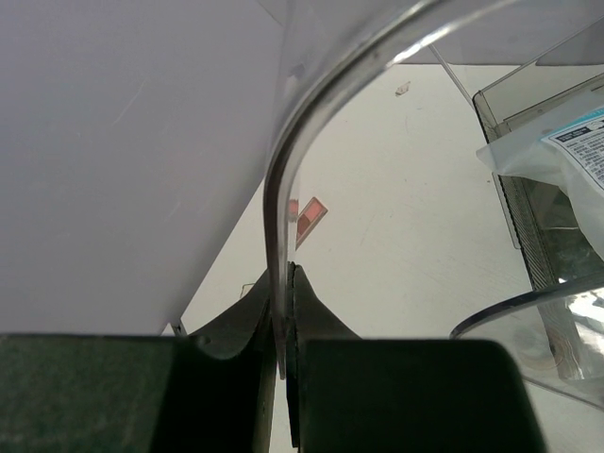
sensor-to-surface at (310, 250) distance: 0.649 m.
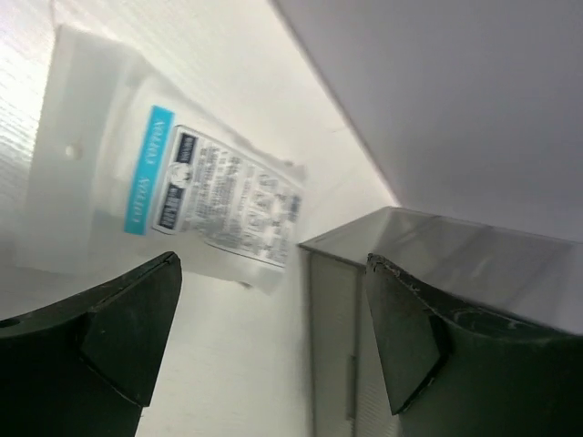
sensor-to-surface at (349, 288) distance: 0.281 m.
